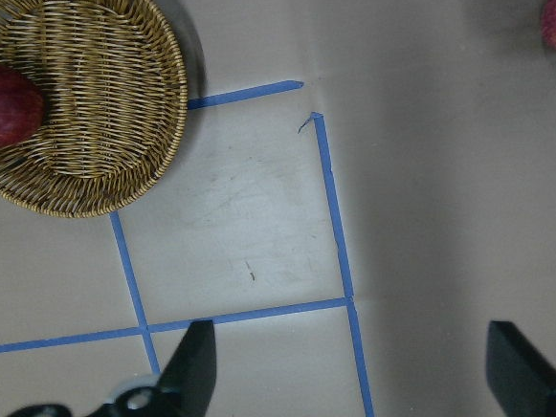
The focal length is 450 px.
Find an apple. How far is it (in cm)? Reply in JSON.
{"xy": [20, 103], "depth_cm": 40.9}
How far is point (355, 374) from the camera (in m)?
0.506
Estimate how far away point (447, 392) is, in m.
0.506
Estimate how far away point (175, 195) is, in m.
0.474
